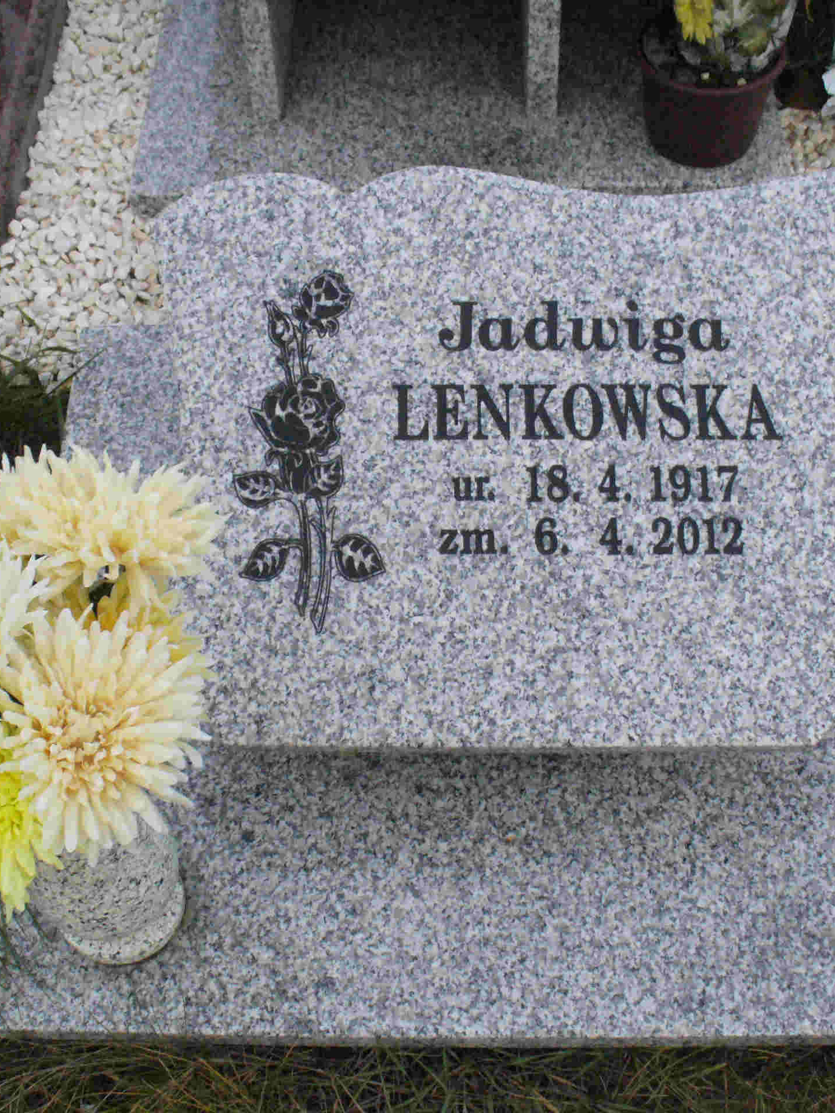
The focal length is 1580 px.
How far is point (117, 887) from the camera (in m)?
1.219
